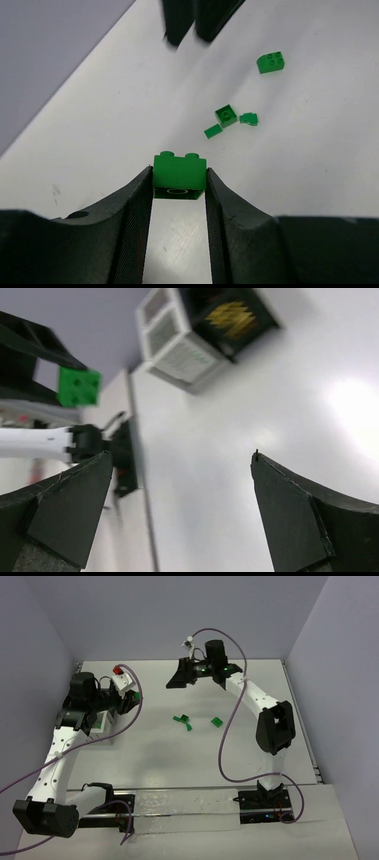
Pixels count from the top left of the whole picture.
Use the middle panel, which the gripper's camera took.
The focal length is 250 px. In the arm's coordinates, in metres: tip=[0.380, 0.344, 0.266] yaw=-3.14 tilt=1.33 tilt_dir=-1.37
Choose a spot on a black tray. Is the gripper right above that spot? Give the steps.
Black tray: pixel (256, 326)
Going straight down, the gripper lands at: (305, 495)
Gap right in the picture ~ -0.029 m
Gap up in the picture ~ 0.294 m
Picture right, in the arm's axes = (cos(yaw), sin(yaw)) = (cos(-3.14), sin(-3.14)) = (-1.000, -0.002)
Picture up, in the arm's axes = (-sin(yaw), cos(yaw)) = (0.002, -1.000)
Move = gap right * picture right + gap up * picture up = -0.029 * (-1.000, -0.002) + 0.294 * (0.002, -1.000) = (0.030, -0.294) m
Target = tip + move = (0.380, 0.344) + (0.030, -0.294) = (0.410, 0.050) m
Length of the move = sqrt(0.030**2 + (-0.294)**2) = 0.296 m
Lined up (within 0.02 m)? 0.296 >= 0.02, so no
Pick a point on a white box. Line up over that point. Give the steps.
White box: pixel (175, 338)
Going straight down, the gripper lands at: (305, 495)
Gap right in the picture ~ -0.135 m
Gap up in the picture ~ 0.258 m
Picture right, in the arm's axes = (cos(yaw), sin(yaw)) = (cos(-3.14), sin(-3.14)) = (-1.000, -0.002)
Picture up, in the arm's axes = (-sin(yaw), cos(yaw)) = (0.002, -1.000)
Move = gap right * picture right + gap up * picture up = -0.135 * (-1.000, -0.002) + 0.258 * (0.002, -1.000) = (0.136, -0.258) m
Target = tip + move = (0.380, 0.344) + (0.136, -0.258) = (0.516, 0.086) m
Length of the move = sqrt(0.136**2 + (-0.258)**2) = 0.292 m
Lined up before moving (within 0.02 m)? 0.292 >= 0.02, so no
